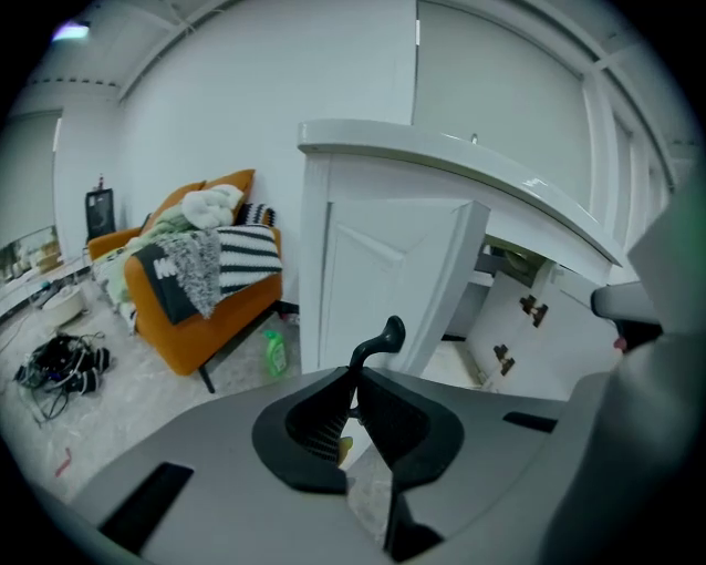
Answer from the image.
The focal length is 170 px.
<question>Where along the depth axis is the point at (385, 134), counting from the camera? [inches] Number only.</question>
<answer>8.2</answer>
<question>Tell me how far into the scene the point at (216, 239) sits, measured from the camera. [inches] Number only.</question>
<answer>16.5</answer>
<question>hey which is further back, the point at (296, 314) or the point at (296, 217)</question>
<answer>point at (296, 314)</answer>
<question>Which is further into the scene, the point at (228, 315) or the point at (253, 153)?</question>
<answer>point at (253, 153)</answer>
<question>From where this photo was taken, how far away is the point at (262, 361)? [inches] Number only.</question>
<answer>26.2</answer>
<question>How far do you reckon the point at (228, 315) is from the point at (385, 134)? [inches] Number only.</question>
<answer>27.7</answer>
